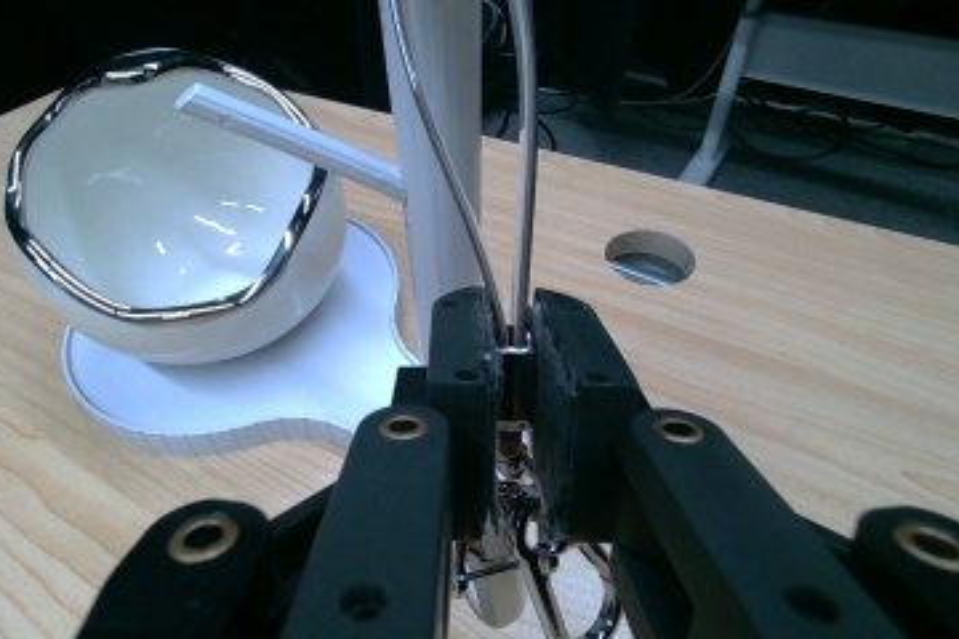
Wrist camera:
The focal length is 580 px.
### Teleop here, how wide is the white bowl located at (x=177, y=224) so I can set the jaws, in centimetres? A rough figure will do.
13 cm

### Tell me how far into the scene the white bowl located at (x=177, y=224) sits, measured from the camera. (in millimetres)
288 mm

